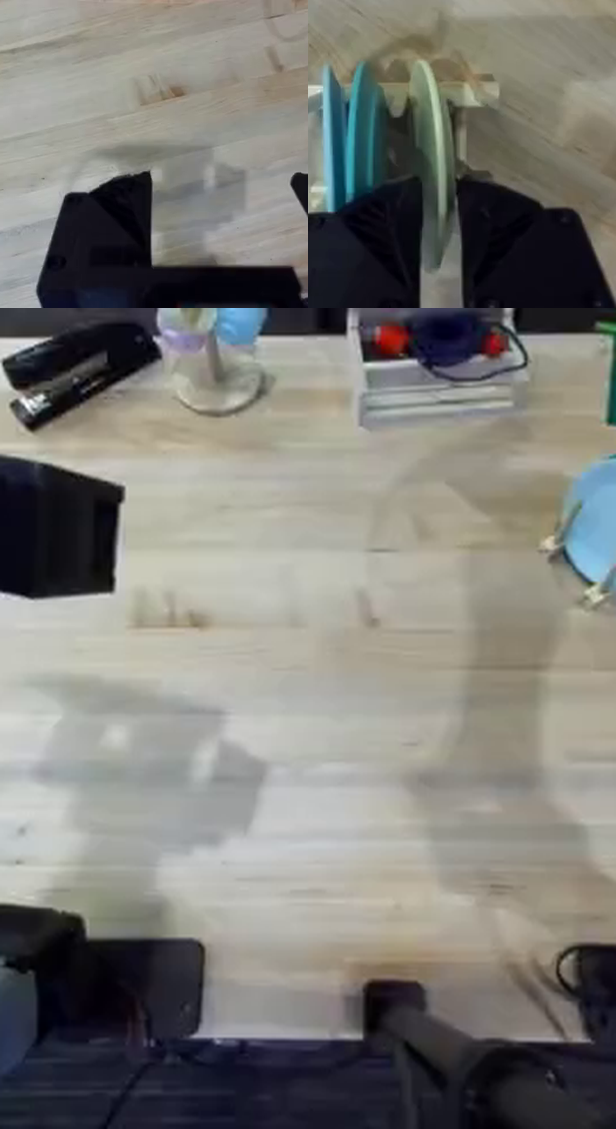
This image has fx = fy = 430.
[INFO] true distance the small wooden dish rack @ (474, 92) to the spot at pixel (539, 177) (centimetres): 8.1
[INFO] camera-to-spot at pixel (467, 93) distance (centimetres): 27.9
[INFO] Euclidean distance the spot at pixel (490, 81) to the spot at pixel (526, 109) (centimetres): 3.3
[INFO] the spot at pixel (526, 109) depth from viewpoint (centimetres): 29.9
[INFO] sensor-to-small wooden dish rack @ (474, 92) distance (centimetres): 27.9
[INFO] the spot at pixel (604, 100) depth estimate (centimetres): 30.3
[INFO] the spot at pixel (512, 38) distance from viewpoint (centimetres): 28.7
